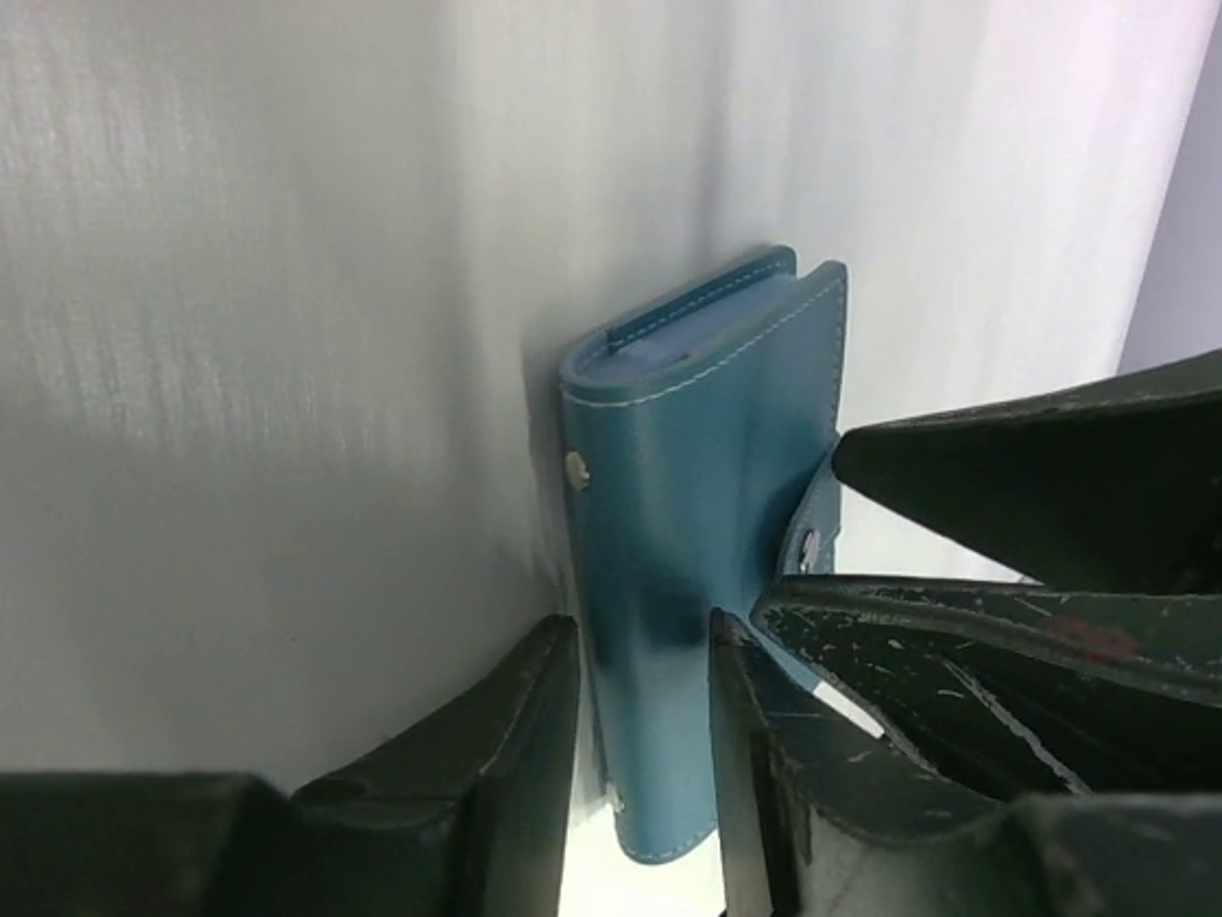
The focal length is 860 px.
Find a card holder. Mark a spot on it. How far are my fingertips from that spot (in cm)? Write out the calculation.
Where the fingertips would meet: at (638, 635), depth: about 14.9 cm
Card holder: at (701, 402), depth: about 13.2 cm
Forward = object depth - fingertip depth = 13.2 - 14.9 = -1.7 cm
Right of the fingertips: about 1.0 cm
Down from the fingertips: about -3.8 cm
Distance = sqrt(forward^2 + right^2 + down^2) = sqrt((-1.7)^2 + 1.0^2 + (-3.8)^2) = 4.3 cm
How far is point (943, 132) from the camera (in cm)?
23.0
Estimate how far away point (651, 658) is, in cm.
14.7
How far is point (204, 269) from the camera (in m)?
0.09
